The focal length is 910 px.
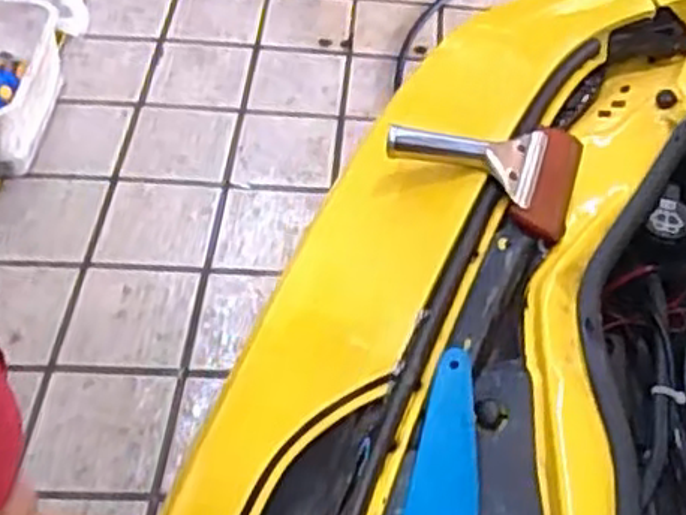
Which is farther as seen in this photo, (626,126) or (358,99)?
(358,99)

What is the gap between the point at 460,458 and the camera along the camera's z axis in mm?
643

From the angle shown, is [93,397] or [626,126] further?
[93,397]

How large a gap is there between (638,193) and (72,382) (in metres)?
1.152

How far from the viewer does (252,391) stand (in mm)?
1575

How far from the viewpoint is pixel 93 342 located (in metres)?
1.687

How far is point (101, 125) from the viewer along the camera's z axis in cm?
200.5

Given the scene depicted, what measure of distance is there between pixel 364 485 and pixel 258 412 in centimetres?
95.2

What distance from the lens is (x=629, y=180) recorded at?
76.0cm

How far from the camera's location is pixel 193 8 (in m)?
2.351

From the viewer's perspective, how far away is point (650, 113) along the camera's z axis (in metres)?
0.831

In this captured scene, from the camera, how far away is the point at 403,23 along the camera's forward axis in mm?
2284

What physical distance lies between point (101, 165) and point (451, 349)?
1422mm

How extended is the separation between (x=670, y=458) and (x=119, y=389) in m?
1.122

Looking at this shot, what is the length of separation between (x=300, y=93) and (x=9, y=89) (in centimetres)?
59.6

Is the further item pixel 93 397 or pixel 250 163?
pixel 250 163

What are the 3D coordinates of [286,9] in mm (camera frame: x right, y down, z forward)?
(-140, -630, 2318)

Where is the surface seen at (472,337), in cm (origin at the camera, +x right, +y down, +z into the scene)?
(9.9, 6.0, 69.3)

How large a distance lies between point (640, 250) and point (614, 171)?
0.268ft

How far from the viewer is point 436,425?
2.161ft

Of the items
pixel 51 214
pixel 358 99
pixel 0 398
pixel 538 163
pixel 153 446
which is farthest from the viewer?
pixel 358 99

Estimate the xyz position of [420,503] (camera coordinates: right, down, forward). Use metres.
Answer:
(0.054, 0.164, 0.628)

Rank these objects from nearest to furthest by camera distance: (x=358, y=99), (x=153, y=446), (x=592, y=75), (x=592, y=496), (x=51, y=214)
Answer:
(x=592, y=496)
(x=592, y=75)
(x=153, y=446)
(x=51, y=214)
(x=358, y=99)
